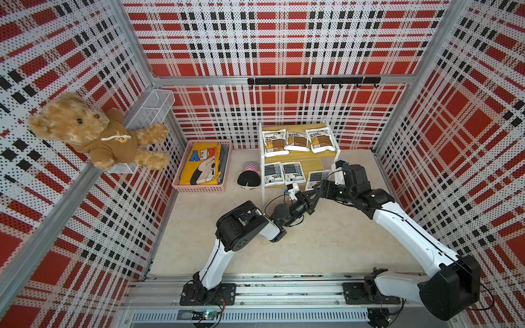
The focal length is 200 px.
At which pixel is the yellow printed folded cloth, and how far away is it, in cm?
(201, 166), 106.3 cm
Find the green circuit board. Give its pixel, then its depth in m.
(196, 315), 0.732 m
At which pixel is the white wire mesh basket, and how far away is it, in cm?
(155, 108), 79.3 cm
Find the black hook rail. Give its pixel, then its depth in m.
(321, 81), 0.928 m
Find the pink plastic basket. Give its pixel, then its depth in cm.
(202, 167), 106.3 cm
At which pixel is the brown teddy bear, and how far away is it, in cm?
(66, 117), 48.8 cm
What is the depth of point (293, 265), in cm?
82.2
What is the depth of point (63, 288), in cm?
53.6
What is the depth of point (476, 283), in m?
0.41
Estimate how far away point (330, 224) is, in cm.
93.6
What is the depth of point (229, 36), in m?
0.80
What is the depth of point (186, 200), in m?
1.03
